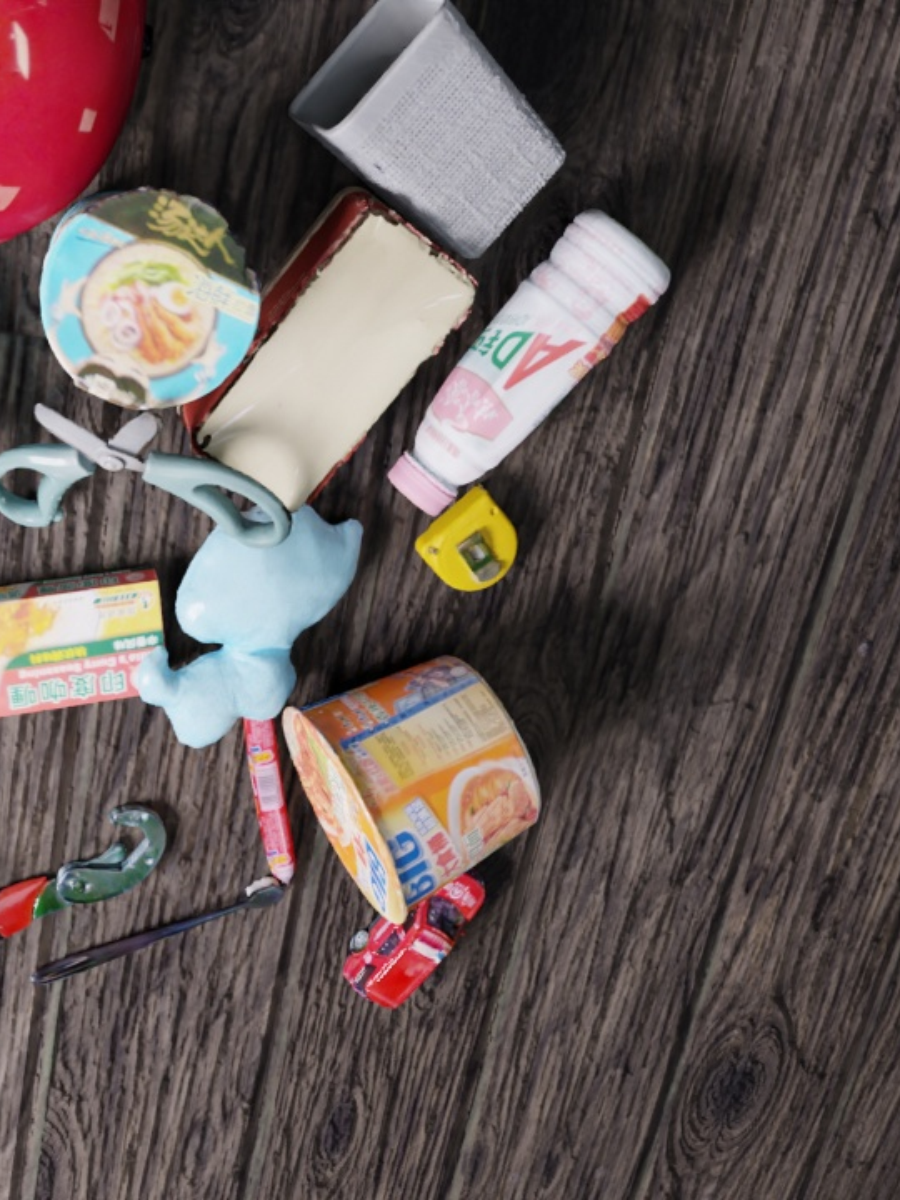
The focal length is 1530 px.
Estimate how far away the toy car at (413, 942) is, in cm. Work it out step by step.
Opposite edges: (472, 874), (358, 992)
Actual size ≈ 11.5 cm
Size in the image = √((472 − 358)² + (992 − 874)²) = 164 px
Depth = focal length × actual size / size in the image = 1530 × 11.5 / 164 = 107.3 cm
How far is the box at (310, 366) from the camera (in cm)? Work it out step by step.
Opposite edges: (416, 227), (234, 469)
Actual size ≈ 16.7 cm
Size in the image = √((416 − 234)² + (469 − 227)²) = 303 px
Depth = focal length × actual size / size in the image = 1530 × 16.7 / 303 = 84.3 cm
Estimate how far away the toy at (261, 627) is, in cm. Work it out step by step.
Opposite edges: (307, 506), (179, 741)
Actual size ≈ 16.4 cm
Size in the image = √((307 − 179)² + (741 − 506)²) = 268 px
Depth = focal length × actual size / size in the image = 1530 × 16.4 / 268 = 93.6 cm
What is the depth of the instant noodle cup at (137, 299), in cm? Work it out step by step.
Opposite edges: (150, 187), (150, 409)
Actual size ≈ 11.7 cm
Size in the image = 409 − 187 = 222 px
Depth = focal length × actual size / size in the image = 1530 × 11.7 / 222 = 80.6 cm
